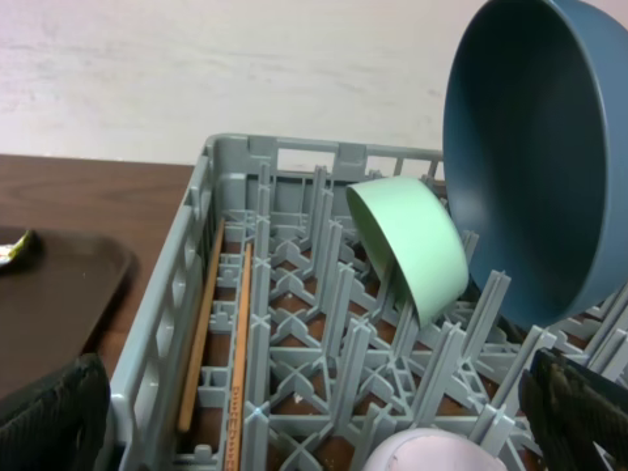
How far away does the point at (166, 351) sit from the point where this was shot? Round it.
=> 22 cm
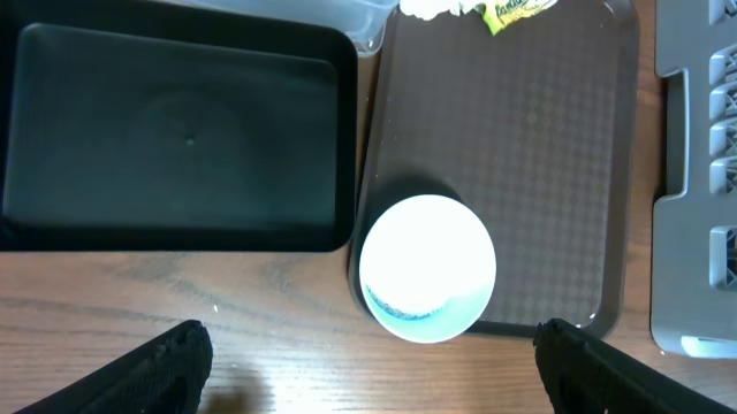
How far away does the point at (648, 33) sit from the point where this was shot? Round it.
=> 45 cm
